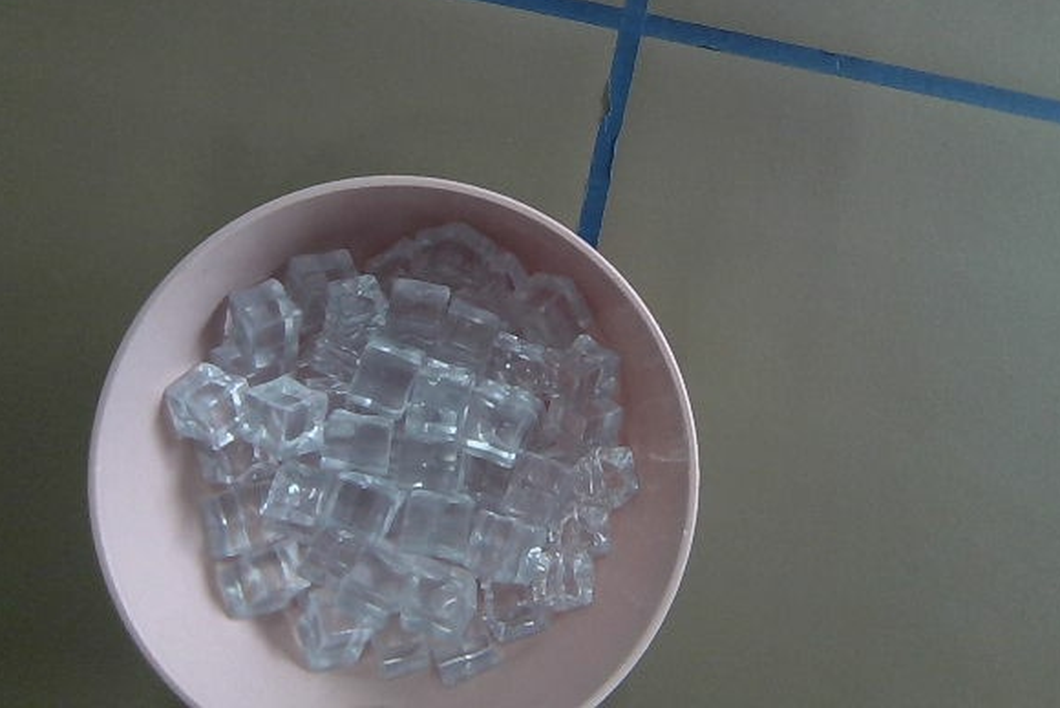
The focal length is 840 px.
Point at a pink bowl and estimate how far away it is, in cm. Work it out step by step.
Position in the image: (218, 661)
Endpoints: (92, 442), (695, 442)
Span in pixels = 695 − 92 = 603 px
Actual span ≈ 20.1 cm
Depth = focal length × actual span ÷ span in pixels = 840 × 20.1 ÷ 603 = 28.0 cm
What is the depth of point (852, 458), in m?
0.38
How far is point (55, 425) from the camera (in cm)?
37.2
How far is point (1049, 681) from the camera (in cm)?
38.3
